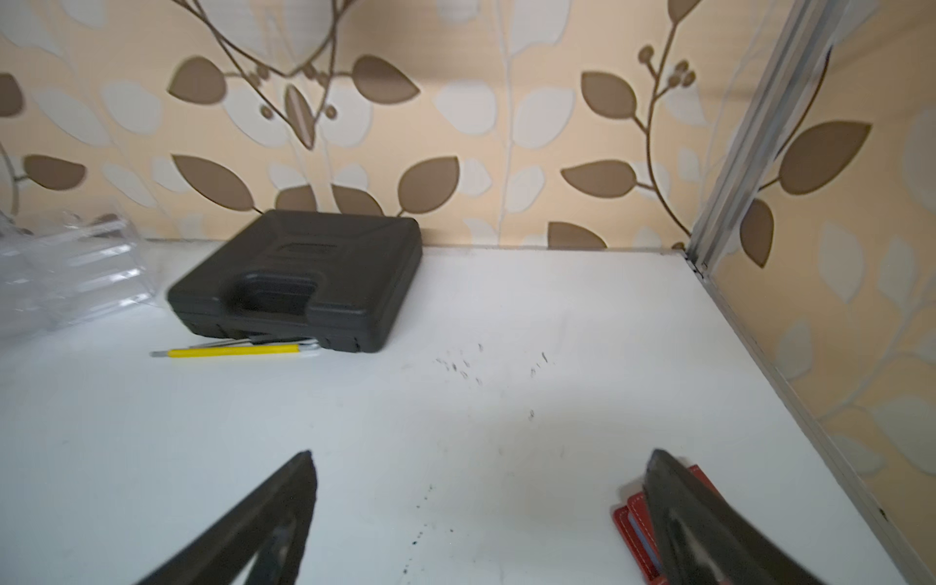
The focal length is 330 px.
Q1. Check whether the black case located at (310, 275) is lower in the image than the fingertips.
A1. no

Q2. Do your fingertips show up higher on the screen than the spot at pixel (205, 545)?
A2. yes

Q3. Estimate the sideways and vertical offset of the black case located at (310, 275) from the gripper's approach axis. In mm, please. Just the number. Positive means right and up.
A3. [-186, -64]

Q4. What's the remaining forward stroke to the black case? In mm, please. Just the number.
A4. 266

